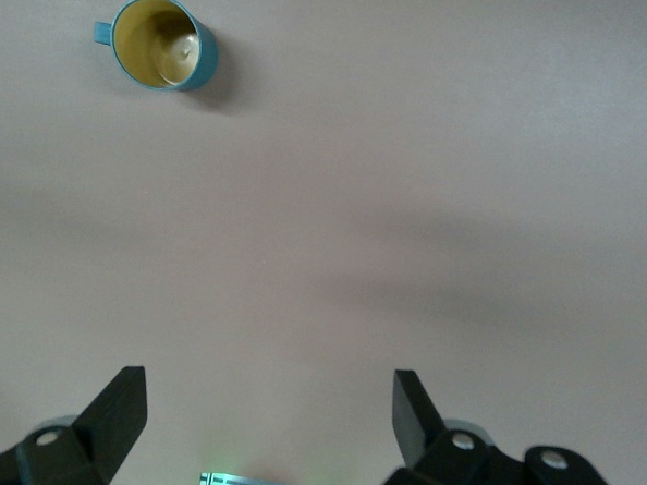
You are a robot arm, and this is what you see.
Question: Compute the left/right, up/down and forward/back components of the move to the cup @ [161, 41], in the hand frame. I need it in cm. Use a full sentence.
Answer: To land the fingertips on the cup @ [161, 41], translate the gripper 14.2 centimetres left, 22.8 centimetres up and 33.5 centimetres forward.

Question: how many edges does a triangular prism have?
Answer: nine edges

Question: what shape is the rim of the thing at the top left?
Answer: round, like a circle

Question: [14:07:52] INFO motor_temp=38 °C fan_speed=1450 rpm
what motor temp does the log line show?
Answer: 38 °C

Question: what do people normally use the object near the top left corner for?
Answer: drinking hot drinks

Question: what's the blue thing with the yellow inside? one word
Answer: mug

